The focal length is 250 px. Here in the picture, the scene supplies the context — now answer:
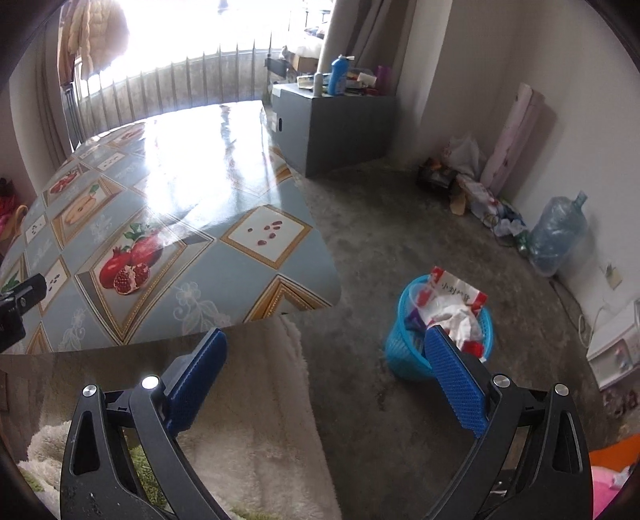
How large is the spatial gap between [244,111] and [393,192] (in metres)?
0.845

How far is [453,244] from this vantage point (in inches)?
37.23

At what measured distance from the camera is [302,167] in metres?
1.078

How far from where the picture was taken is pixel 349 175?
1.157m

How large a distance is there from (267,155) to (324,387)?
52.6 centimetres

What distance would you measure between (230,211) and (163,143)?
0.916 ft

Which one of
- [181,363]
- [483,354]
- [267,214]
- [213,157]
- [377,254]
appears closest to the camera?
[181,363]

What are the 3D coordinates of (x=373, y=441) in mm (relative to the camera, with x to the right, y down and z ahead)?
(109, 432, 474)

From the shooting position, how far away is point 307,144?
96.3 centimetres

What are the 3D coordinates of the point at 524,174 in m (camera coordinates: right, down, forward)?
(1.183, -0.538, 1.044)

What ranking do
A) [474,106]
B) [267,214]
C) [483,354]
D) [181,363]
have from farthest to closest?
[474,106]
[483,354]
[267,214]
[181,363]

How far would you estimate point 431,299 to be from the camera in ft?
1.760

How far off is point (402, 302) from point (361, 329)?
0.700 feet

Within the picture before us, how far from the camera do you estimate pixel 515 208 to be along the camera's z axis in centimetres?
118.7

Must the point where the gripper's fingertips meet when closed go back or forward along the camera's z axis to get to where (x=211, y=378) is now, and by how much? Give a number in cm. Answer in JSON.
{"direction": "back", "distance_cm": 4.4}

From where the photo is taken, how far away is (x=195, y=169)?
0.917ft

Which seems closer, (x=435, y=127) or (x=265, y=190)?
(x=265, y=190)

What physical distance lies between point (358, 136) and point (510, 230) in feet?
2.957

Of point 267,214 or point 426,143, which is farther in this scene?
point 426,143

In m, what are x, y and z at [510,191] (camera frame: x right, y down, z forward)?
(1.156, -0.455, 1.188)

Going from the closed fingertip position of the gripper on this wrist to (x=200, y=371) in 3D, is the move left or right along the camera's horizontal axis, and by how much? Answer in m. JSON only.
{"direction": "left", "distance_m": 0.051}

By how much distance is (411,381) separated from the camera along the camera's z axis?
575mm

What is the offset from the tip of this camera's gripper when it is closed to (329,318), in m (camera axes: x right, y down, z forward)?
(0.001, 0.119, 0.548)

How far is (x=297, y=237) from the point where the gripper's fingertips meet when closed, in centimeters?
11.6

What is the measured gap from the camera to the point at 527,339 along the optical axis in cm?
68.2

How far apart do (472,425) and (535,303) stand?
1.170 m
